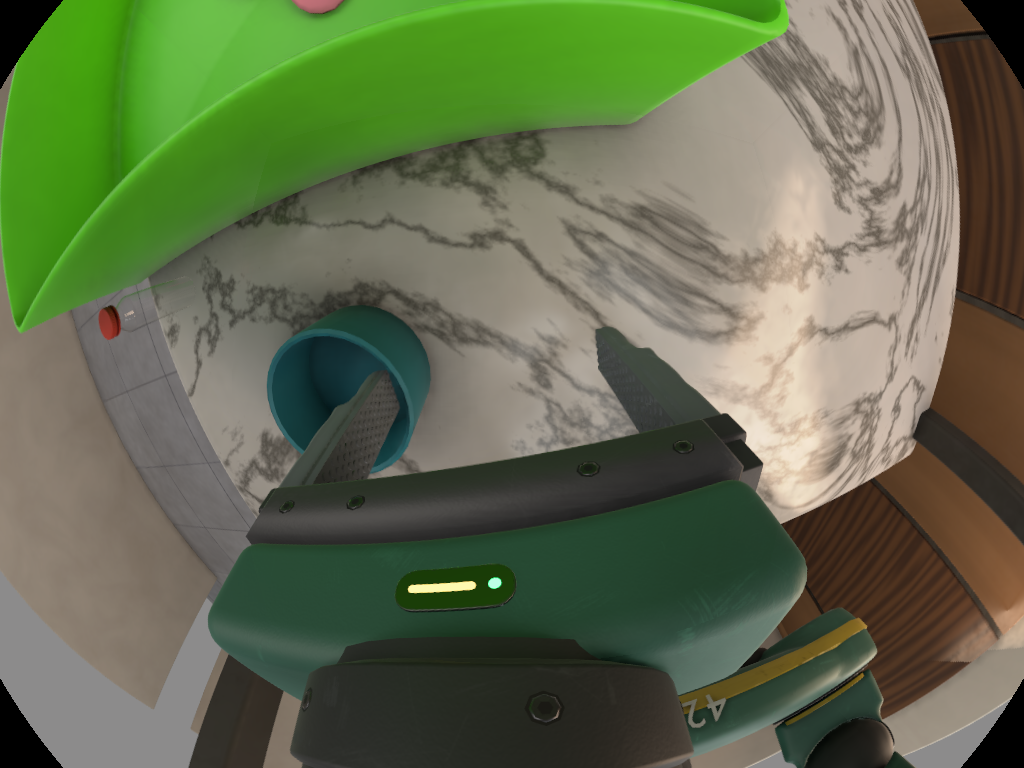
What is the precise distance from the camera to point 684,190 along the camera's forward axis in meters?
0.189

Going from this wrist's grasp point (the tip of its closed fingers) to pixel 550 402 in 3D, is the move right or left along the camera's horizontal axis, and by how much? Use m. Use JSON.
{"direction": "right", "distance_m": 0.037}

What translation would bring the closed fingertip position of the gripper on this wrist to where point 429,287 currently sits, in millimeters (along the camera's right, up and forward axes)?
(-42, 53, 28)

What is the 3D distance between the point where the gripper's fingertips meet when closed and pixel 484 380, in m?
0.057

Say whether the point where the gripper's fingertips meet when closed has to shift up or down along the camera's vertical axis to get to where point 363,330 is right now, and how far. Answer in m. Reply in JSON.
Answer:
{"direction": "up", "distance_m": 0.021}

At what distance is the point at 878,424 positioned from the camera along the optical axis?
28.6 cm

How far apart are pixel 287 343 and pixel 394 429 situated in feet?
0.328

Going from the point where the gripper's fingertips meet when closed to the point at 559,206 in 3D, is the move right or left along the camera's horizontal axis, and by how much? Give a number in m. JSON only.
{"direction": "right", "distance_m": 0.039}

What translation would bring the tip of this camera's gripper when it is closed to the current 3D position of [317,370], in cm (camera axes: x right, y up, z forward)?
(-13.0, 0.2, 4.4)

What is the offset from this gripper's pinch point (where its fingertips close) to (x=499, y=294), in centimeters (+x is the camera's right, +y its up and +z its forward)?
(0.2, 4.8, 3.2)

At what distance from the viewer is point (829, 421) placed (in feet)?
0.902

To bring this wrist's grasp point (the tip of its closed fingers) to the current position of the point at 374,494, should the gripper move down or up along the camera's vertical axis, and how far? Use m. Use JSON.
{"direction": "down", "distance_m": 0.032}

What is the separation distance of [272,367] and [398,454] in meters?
0.091

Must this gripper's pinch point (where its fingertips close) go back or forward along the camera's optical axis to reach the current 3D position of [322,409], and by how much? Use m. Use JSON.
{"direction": "forward", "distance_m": 0.050}

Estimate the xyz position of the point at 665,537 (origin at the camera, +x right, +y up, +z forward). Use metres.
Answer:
(0.024, -0.024, 0.048)

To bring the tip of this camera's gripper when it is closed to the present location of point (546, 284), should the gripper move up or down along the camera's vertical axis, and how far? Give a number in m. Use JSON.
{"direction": "up", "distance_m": 0.054}

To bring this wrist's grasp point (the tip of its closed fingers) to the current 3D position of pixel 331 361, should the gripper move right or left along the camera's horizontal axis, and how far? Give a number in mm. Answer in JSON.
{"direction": "left", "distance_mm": 116}

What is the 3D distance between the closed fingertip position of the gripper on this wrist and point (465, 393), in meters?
0.066

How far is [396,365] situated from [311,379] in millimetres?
101

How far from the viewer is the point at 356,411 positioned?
141mm
